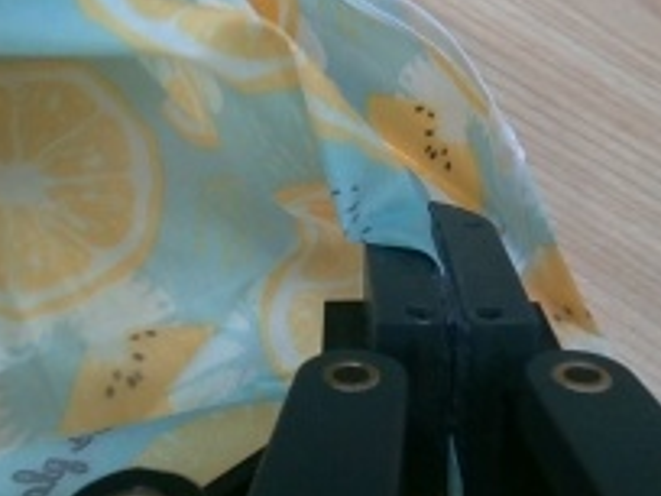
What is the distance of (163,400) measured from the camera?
105 millimetres

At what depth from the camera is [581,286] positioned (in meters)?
0.13

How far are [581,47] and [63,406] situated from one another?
12.0 centimetres

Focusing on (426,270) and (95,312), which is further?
(95,312)

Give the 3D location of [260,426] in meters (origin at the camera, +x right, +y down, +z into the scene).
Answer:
(-0.009, 0.024, 0.097)

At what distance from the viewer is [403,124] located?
12.6 cm

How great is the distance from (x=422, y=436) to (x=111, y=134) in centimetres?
8.3

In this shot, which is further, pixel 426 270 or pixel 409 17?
pixel 409 17

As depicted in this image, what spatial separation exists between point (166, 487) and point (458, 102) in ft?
0.28

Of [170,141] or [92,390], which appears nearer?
[92,390]

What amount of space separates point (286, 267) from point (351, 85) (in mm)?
38

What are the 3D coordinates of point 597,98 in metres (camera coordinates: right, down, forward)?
(0.055, -0.031, 0.140)

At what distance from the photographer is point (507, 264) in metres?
0.09

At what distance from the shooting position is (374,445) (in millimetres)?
62

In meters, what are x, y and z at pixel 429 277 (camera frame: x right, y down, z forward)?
(0.013, 0.004, 0.091)

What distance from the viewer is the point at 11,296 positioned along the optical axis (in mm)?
119

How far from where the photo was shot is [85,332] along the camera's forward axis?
11.4cm

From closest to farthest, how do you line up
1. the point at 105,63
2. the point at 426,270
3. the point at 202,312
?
the point at 426,270
the point at 202,312
the point at 105,63

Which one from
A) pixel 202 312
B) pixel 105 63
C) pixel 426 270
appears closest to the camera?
pixel 426 270

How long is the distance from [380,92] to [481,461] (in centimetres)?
7.2

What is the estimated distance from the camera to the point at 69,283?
0.12 metres

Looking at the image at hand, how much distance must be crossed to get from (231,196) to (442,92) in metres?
0.04

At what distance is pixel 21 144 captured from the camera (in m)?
0.13
